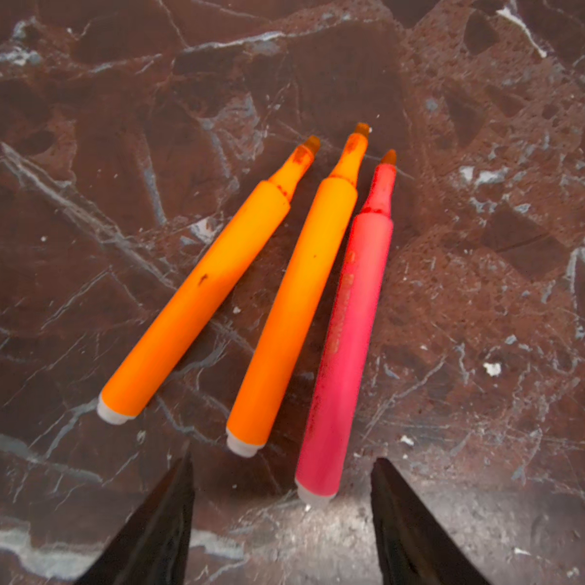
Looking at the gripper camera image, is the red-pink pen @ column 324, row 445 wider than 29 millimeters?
No.
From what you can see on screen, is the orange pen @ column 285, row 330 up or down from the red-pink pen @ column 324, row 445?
Up.
